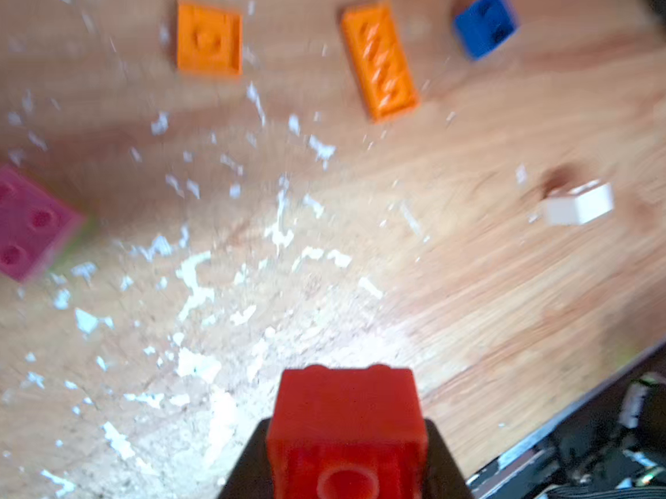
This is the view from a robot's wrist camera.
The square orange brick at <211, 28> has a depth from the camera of 0.208 m.
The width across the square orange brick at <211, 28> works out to 0.033 m.
